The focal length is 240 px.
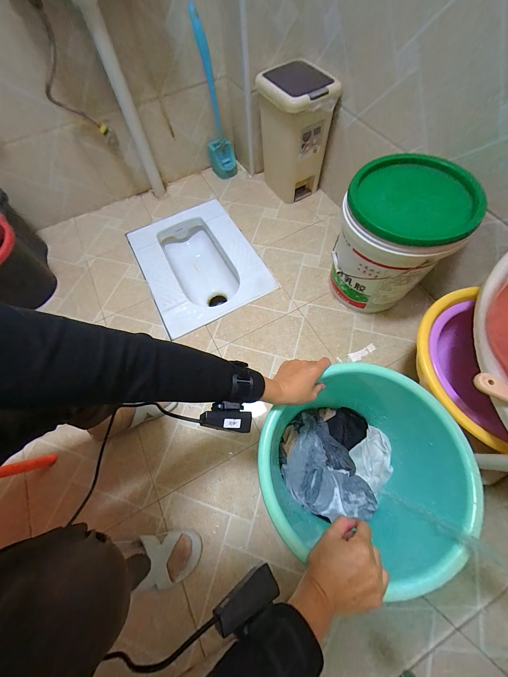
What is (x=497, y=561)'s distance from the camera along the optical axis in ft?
1.098

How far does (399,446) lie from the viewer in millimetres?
504

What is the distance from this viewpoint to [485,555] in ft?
1.147

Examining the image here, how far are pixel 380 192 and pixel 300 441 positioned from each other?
0.615 meters

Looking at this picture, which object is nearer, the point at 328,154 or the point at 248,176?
the point at 328,154

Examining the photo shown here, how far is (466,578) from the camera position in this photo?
337 millimetres

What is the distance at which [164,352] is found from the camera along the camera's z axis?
0.912ft

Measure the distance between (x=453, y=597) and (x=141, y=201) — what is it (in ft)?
4.762

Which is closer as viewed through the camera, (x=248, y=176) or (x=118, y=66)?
(x=118, y=66)

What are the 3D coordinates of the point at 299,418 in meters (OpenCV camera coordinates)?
(0.114, 0.201, 0.606)

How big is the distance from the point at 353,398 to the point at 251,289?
505 mm

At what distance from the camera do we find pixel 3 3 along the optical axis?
0.585 metres

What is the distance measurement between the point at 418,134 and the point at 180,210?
2.872 ft

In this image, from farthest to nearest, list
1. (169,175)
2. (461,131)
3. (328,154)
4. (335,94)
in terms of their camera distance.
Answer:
1. (169,175)
2. (328,154)
3. (335,94)
4. (461,131)

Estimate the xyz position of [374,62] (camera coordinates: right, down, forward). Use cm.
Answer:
(32.6, -74.6, 65.4)

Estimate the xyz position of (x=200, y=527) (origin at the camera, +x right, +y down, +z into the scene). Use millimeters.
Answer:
(-128, 453, 579)

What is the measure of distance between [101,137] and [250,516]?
50.45 inches

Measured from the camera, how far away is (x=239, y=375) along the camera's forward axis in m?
0.334

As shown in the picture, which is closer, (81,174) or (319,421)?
(319,421)

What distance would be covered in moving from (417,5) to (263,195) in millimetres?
622

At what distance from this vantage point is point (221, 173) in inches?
44.61

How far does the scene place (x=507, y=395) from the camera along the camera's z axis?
1.176 ft

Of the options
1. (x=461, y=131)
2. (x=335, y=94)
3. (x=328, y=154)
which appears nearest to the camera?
(x=461, y=131)
